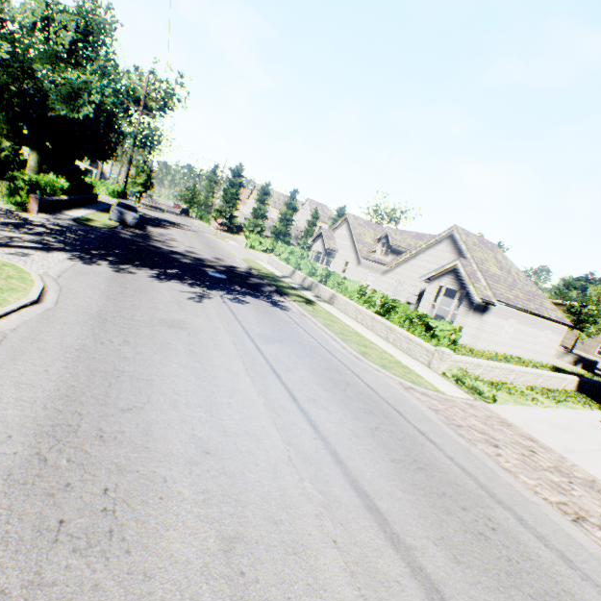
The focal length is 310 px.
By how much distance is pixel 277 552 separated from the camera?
324 centimetres

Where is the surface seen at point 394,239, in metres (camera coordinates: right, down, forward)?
(9.01, -5.80, 29.45)

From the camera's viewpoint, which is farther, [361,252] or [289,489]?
[361,252]

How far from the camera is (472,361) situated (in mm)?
12291

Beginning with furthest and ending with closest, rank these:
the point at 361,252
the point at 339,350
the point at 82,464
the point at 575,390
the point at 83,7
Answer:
the point at 361,252, the point at 83,7, the point at 575,390, the point at 339,350, the point at 82,464

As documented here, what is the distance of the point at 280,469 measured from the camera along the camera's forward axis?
439 centimetres

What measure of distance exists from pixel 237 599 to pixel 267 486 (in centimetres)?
133

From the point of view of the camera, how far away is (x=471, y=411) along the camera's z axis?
895cm

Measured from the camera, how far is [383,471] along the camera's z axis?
16.6ft

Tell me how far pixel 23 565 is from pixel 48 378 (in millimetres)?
2836

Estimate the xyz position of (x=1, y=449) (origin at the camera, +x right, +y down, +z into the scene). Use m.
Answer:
(-3.23, 1.61, 3.31)

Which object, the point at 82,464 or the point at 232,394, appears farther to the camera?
the point at 232,394

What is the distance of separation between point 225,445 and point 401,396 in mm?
5503

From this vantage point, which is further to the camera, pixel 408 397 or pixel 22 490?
pixel 408 397

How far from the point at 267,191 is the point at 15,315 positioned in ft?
176

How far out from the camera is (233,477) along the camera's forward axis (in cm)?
398

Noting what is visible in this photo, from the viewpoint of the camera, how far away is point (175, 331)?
7.77 m

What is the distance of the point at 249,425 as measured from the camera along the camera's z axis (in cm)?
511

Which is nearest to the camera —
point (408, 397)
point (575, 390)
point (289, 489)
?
point (289, 489)

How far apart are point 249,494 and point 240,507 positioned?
215mm

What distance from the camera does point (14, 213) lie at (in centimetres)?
1484

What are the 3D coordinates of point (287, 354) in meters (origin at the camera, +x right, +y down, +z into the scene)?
(-0.35, 1.52, 8.72)

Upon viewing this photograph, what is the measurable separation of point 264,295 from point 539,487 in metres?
11.9
